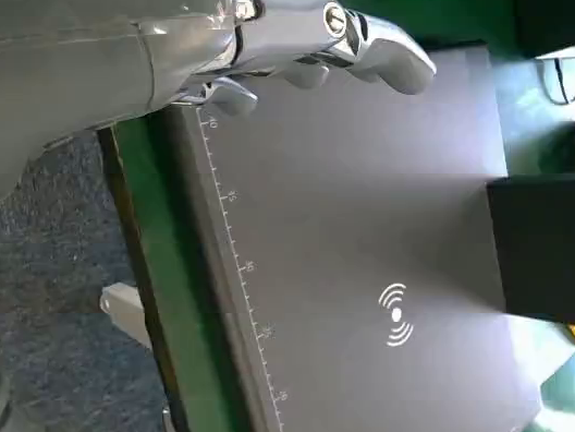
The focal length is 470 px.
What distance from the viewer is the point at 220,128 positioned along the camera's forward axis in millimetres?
315

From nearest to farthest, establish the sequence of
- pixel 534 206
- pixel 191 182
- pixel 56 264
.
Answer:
pixel 191 182 < pixel 534 206 < pixel 56 264

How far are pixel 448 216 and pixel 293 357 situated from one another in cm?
21.4

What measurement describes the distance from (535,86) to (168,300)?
0.564 meters

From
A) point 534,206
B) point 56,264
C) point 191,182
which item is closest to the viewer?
point 191,182

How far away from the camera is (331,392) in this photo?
36.2 cm

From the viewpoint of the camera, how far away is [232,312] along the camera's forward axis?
0.321m

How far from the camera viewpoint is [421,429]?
42.3 cm

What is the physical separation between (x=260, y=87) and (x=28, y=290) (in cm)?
79.5

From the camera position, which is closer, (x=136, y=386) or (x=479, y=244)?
(x=479, y=244)

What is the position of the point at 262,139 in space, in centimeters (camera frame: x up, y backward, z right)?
(5.5, -33.3, -1.7)

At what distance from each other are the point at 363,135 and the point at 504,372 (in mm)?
326

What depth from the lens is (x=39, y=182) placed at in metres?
0.946

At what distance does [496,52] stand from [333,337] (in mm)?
422

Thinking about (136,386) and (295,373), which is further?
(136,386)

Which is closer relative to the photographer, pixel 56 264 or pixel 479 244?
pixel 479 244

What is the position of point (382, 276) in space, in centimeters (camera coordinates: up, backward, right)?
(-5.2, -39.7, 8.2)

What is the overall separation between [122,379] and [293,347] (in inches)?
31.40

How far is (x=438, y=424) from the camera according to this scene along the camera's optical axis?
438 millimetres

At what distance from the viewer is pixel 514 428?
0.521 metres

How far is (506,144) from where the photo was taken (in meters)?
0.570

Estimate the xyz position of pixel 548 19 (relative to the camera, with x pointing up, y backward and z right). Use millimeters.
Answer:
(246, -556, 326)

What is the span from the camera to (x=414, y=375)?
0.418m
